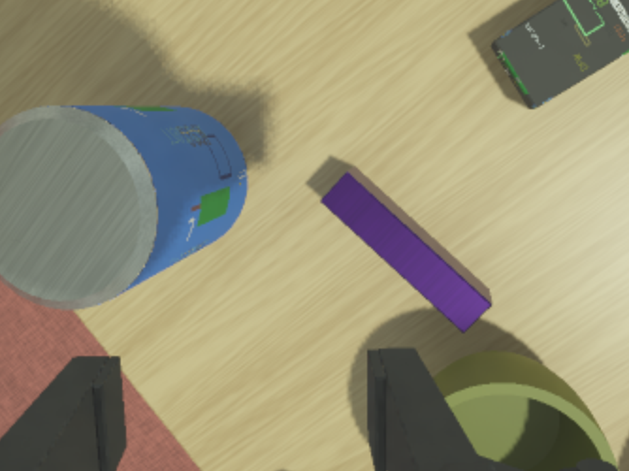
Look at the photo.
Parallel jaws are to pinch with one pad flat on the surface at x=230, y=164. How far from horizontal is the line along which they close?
Roughly 0°
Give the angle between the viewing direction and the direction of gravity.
Roughly 13°
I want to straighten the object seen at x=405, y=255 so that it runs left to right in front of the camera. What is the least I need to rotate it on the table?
Roughly 42°
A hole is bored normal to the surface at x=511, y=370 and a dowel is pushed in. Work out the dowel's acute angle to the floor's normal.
Roughly 87°
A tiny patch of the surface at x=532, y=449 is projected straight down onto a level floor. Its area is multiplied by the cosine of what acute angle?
Roughly 0°
